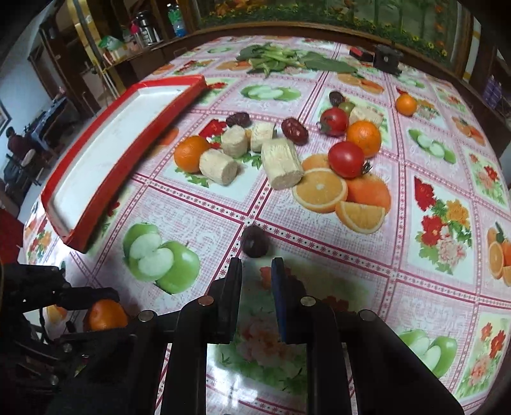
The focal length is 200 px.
In a horizontally mirrored copy of this shot, the orange located at column 188, row 152 sits on which side of the dark wrinkled dried date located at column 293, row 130, left or right?
A. right
B. left
-> A
After rotating the photo 90 degrees clockwise, is the orange located at column 188, row 152 lower or higher than the red tomato located at column 332, row 123?
A. higher
B. lower
-> A
Switching this landscape shot to portrait by rotating it 90 degrees to the left, is the dark fruit located at column 254, row 239 above or below the red tomato located at column 332, row 123?
A. below
B. above
-> A
